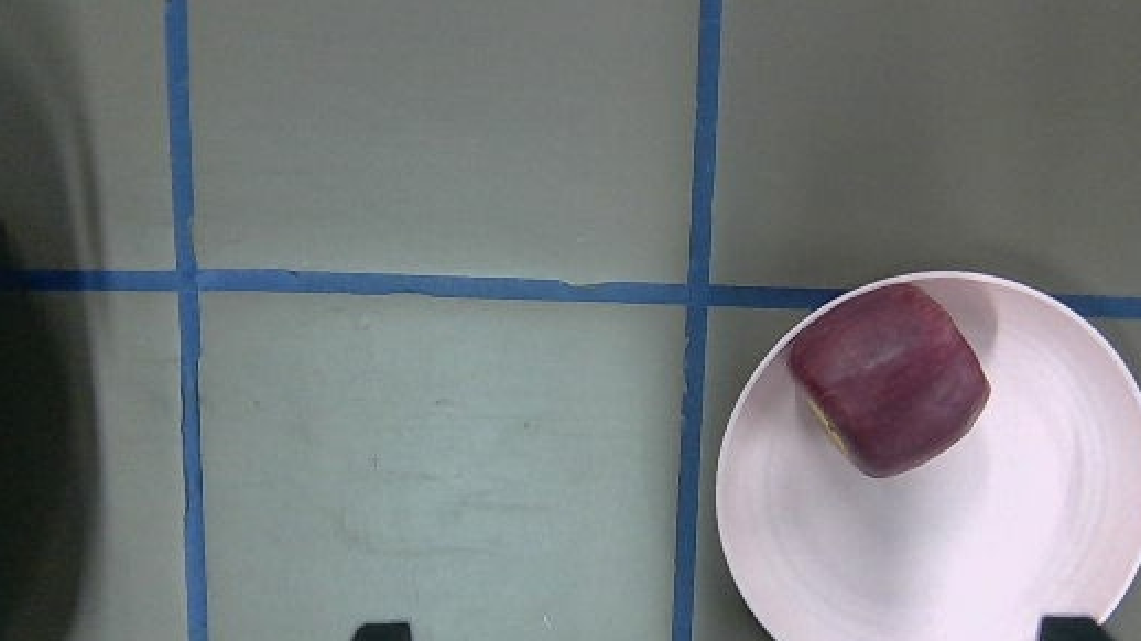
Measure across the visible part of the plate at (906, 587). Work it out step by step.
Real size ~ 19.4 cm
Edge pixels: (761, 619), (1110, 348)
Size in pixels = sqrt((1110 - 761)**2 + (619 - 348)**2) = 442 px
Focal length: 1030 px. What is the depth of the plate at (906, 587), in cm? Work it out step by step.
Depth = focal length * real size / size in pixels = 1030 * 19.4 / 442 = 45.2 cm
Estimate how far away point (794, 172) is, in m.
0.463
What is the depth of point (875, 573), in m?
0.488
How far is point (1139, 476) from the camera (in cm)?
45.8
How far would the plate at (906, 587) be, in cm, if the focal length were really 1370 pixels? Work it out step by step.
Depth = focal length * real size / size in pixels = 1370 * 19.4 / 442 = 60.1 cm
